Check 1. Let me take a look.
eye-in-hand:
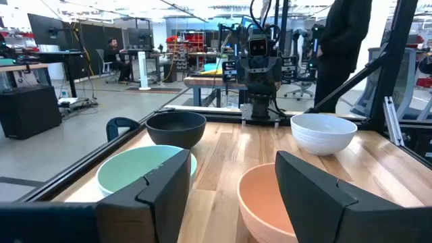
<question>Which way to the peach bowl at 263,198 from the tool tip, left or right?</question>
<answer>Right, I think.</answer>
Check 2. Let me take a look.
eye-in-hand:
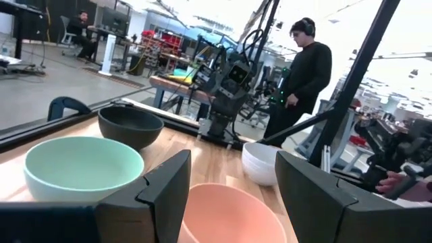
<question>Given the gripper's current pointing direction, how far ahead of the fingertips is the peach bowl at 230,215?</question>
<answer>18.3 centimetres ahead.</answer>
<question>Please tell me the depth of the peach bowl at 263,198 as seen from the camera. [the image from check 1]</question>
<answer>Depth: 33.3 centimetres.</answer>
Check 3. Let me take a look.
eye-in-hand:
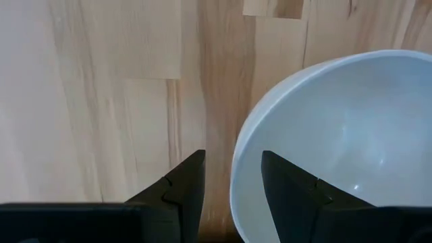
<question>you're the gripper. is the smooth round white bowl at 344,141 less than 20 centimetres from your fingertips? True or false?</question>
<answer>True.</answer>
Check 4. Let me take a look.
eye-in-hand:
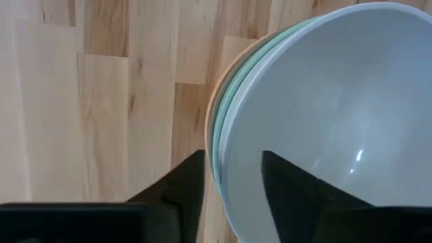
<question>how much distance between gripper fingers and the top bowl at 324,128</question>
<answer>9.5 centimetres.</answer>
